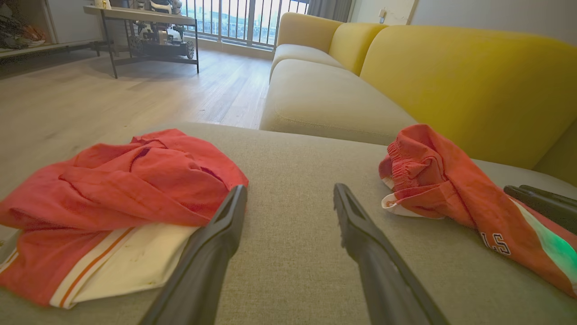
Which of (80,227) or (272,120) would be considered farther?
(272,120)

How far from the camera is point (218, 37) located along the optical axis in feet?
9.874

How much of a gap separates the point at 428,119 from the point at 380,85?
1.390ft

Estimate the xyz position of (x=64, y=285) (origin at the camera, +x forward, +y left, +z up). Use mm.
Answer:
(157, 169, -100)

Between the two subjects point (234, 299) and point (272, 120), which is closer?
point (234, 299)

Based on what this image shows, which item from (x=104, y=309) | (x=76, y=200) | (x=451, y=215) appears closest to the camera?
(x=104, y=309)

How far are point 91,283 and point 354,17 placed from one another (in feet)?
9.556

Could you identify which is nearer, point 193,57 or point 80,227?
point 80,227

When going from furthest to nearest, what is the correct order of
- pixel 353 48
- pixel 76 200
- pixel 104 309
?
1. pixel 353 48
2. pixel 76 200
3. pixel 104 309

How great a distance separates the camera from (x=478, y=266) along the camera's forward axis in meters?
0.231

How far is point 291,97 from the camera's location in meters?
0.722

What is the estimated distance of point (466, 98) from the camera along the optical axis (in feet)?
2.062

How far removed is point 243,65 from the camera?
2.483 meters

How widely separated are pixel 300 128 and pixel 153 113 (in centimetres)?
93.9

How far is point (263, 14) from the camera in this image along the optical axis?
2.870 meters

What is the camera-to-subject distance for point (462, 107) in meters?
0.638

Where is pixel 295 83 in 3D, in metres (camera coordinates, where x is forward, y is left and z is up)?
(0.877, -0.034, 0.283)

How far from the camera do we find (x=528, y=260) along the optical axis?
232mm

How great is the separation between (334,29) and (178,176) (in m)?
2.342

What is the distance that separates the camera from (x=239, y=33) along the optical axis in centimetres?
298.5

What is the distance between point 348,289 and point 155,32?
274.1 centimetres

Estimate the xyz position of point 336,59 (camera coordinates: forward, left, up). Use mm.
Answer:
(1880, -427, 809)

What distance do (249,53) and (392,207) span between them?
3.165 metres
